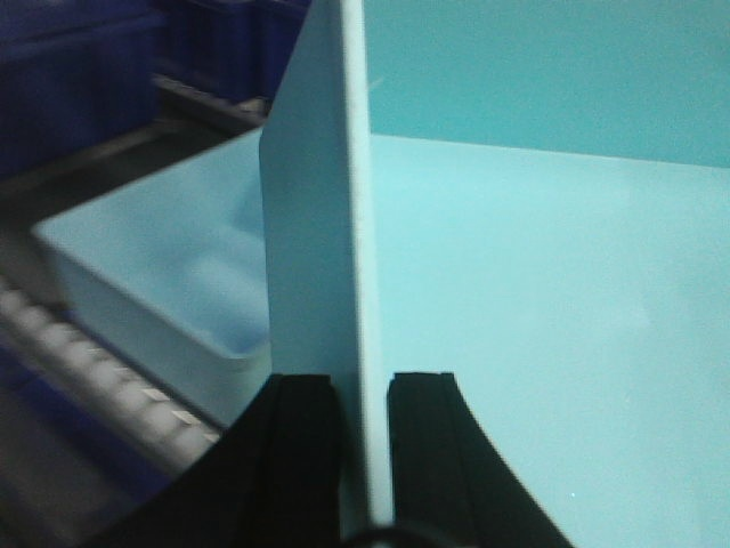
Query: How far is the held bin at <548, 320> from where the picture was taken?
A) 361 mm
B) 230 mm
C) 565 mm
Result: B) 230 mm
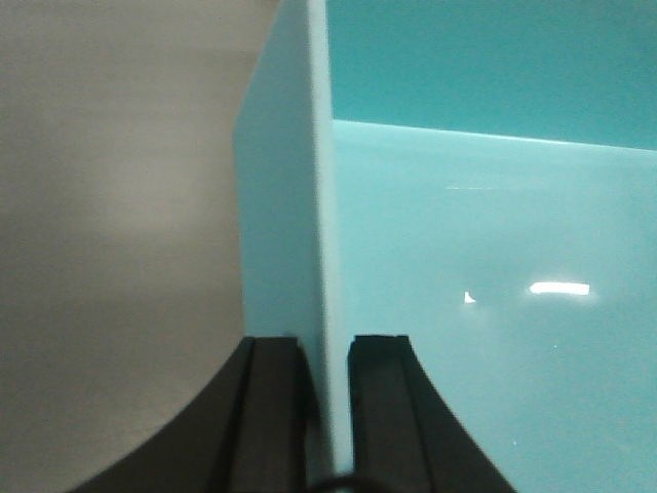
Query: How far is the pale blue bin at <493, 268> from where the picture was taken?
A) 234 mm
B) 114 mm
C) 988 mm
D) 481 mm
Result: A) 234 mm
